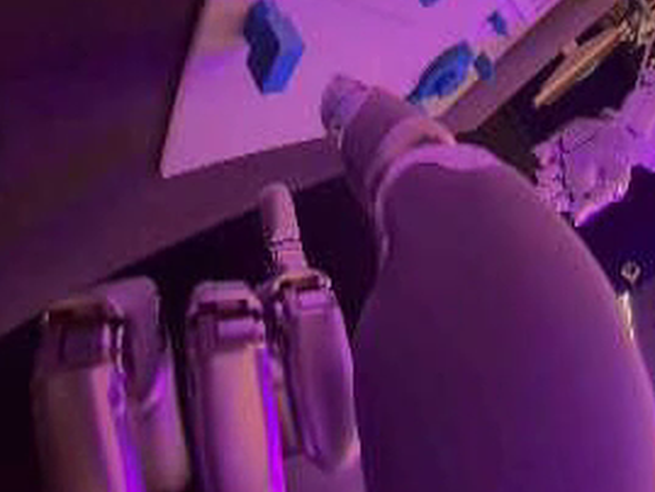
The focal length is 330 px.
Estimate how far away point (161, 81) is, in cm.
11.7
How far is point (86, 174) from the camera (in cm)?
12.0
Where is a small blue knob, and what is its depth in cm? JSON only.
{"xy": [276, 45], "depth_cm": 10.7}
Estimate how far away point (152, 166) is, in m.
0.156
